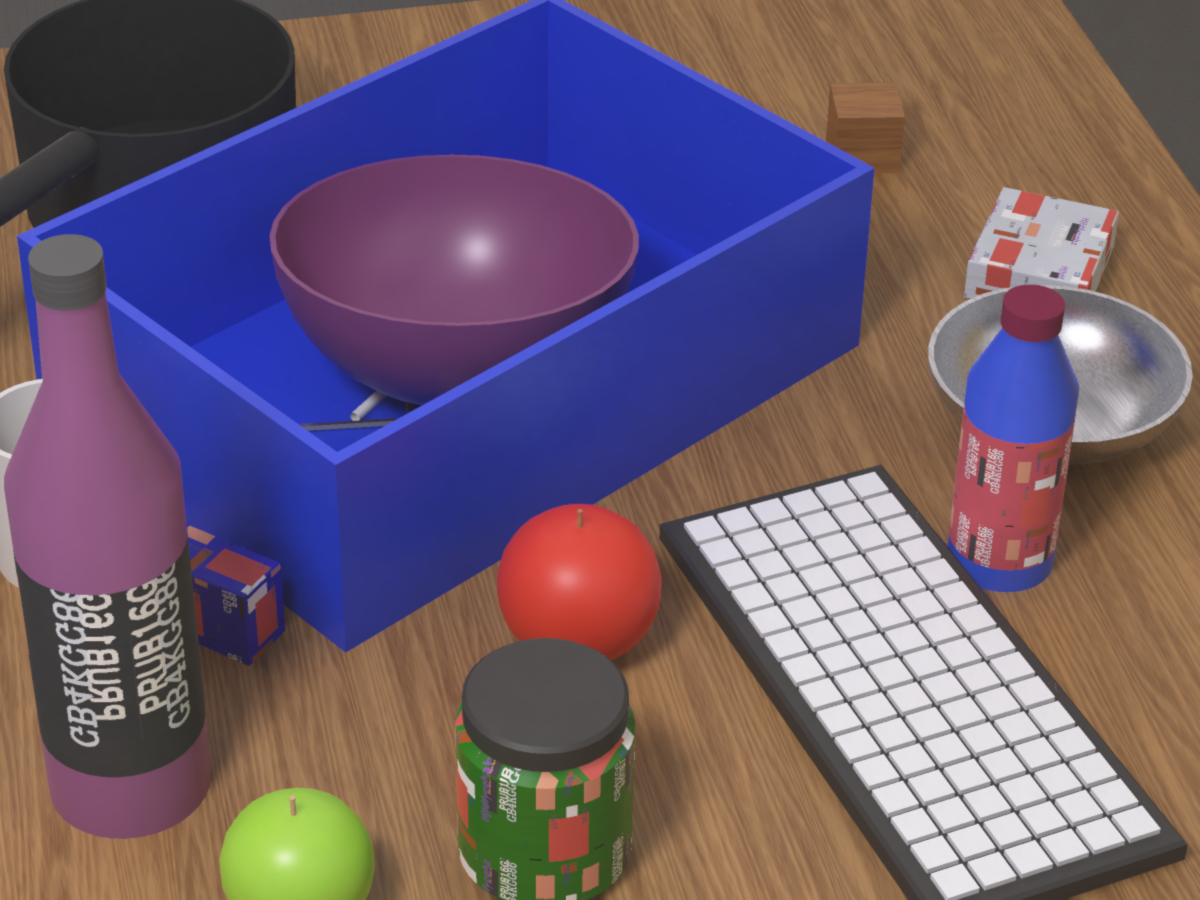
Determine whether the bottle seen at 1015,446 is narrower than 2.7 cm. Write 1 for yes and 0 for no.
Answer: 0
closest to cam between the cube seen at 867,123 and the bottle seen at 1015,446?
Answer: bottle
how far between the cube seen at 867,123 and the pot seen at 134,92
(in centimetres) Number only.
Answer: 46
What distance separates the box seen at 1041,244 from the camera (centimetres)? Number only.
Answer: 167
